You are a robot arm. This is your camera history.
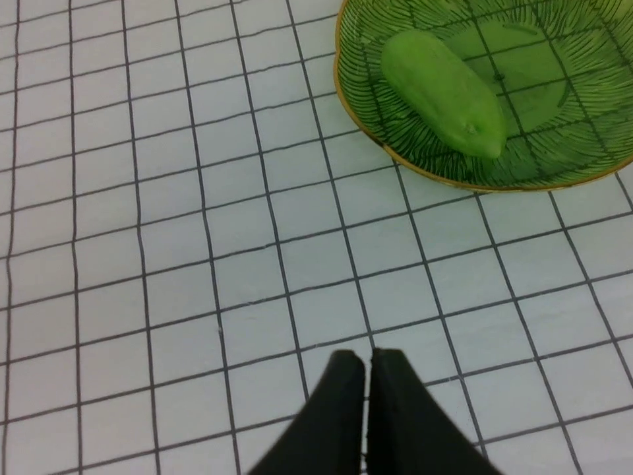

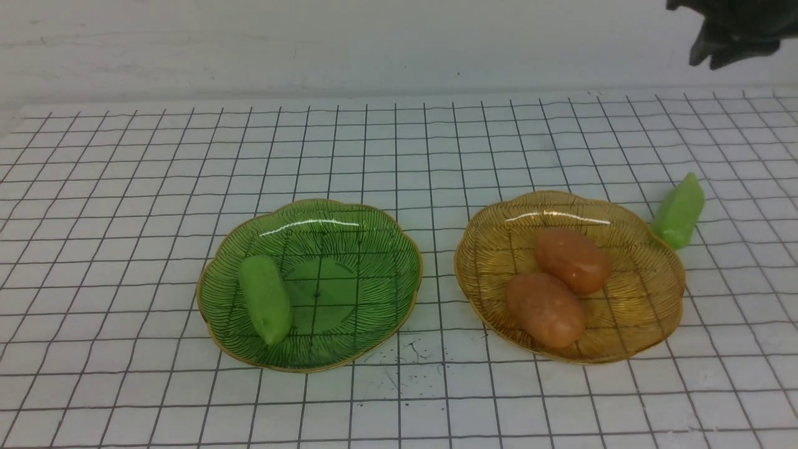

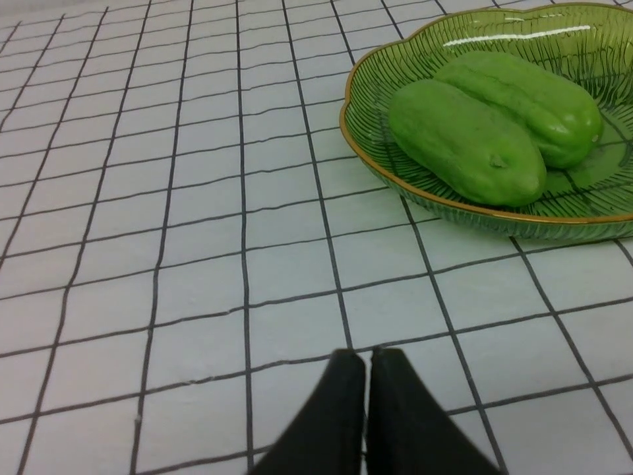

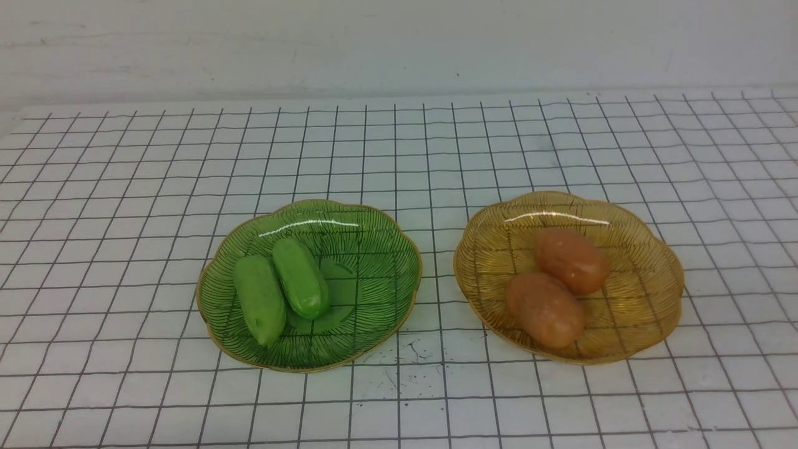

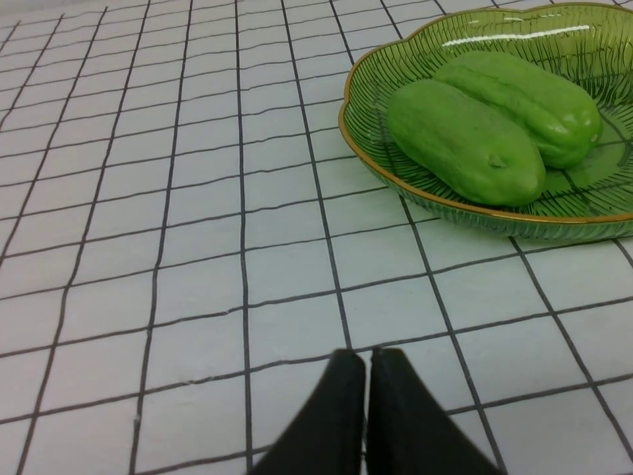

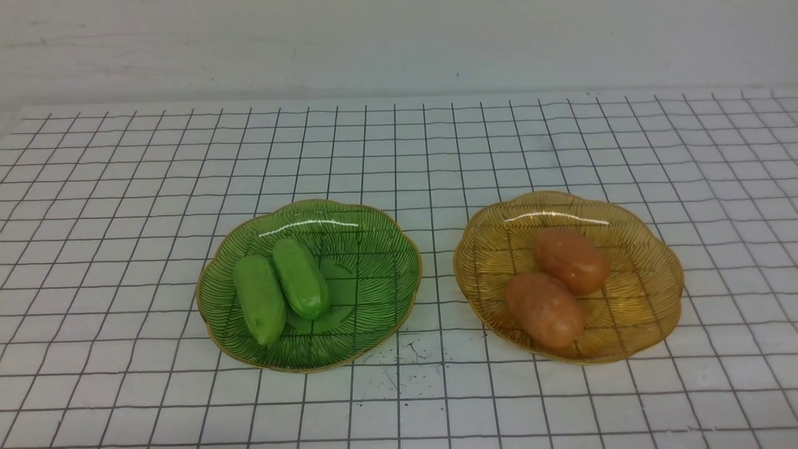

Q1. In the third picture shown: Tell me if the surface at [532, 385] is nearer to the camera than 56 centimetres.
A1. Yes

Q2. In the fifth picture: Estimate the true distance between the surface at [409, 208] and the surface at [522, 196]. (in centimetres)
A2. 6.9

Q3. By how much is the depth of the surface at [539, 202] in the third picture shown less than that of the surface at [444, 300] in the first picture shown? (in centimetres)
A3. 5.6

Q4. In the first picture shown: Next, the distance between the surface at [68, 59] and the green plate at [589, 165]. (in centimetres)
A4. 42.9

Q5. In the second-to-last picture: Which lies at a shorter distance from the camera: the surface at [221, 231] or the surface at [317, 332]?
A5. surface at [317, 332]

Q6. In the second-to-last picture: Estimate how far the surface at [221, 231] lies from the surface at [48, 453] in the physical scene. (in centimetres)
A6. 14.6

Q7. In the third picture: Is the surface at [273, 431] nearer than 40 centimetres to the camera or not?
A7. Yes

